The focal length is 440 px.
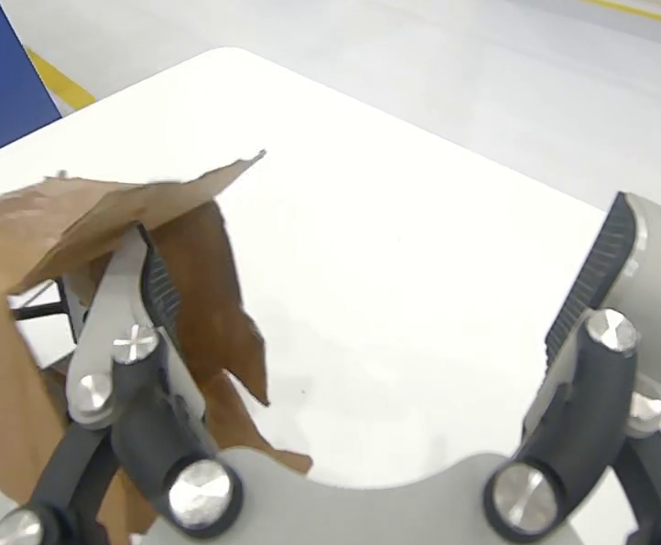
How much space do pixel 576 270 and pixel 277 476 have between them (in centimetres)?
46.1

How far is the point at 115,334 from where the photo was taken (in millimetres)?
94

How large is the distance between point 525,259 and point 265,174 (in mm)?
322

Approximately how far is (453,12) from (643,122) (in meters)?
1.271

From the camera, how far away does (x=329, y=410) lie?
379 millimetres

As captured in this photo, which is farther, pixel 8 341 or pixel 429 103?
pixel 429 103

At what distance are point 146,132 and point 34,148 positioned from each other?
0.156m

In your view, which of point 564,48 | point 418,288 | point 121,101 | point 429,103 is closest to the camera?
point 418,288

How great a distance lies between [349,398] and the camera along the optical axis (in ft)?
1.261

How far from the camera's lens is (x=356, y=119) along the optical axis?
615 millimetres

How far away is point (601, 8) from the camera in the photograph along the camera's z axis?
2.268 meters

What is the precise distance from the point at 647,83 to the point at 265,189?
212.3cm

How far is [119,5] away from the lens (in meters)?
2.609

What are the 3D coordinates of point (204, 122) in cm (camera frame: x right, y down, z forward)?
(-17.8, -21.7, 62.0)

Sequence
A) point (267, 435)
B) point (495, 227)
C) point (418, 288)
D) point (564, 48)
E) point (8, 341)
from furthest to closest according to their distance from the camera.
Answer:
point (564, 48) > point (495, 227) > point (418, 288) > point (267, 435) > point (8, 341)

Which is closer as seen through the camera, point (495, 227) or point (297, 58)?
point (495, 227)

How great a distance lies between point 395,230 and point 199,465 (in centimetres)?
43.8

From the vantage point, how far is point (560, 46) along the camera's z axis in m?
2.031

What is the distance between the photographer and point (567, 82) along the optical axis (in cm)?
183.0

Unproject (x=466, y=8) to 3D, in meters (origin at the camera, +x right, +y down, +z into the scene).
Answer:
(0.829, -1.559, 2.344)

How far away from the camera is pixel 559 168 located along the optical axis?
150.9cm

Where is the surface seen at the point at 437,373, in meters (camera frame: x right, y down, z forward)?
(0.097, 0.086, 0.392)

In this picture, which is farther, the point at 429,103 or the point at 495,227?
the point at 429,103
